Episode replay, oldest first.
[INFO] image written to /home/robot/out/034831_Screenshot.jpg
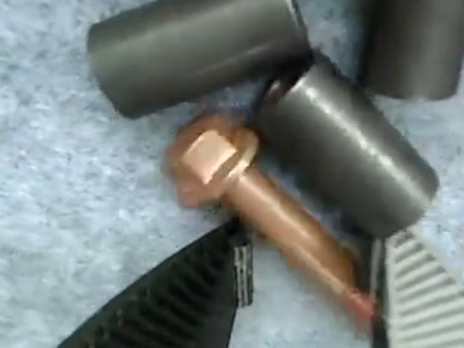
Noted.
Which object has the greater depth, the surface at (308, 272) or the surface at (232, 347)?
the surface at (232, 347)

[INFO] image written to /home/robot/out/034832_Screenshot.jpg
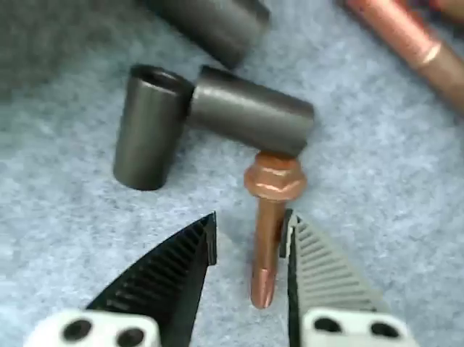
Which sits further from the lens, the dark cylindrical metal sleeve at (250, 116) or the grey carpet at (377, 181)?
the grey carpet

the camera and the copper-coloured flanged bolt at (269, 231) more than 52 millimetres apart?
yep

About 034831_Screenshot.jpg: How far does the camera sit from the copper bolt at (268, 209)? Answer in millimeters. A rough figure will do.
roughly 115 millimetres

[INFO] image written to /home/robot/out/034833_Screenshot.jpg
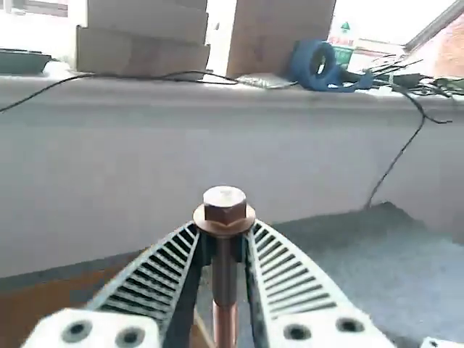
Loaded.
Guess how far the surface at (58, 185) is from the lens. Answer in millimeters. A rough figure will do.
roughly 411 millimetres

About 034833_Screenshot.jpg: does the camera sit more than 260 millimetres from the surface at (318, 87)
yep

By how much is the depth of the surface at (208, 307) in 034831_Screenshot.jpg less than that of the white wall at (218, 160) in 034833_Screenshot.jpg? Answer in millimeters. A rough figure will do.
405 millimetres

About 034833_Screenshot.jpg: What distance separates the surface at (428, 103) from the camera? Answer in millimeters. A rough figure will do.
roughly 698 millimetres

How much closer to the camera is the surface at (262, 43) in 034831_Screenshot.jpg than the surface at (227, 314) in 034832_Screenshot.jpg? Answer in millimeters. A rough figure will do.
49 millimetres

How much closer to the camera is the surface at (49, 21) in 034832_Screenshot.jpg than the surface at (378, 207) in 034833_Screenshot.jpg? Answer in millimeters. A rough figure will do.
724 millimetres

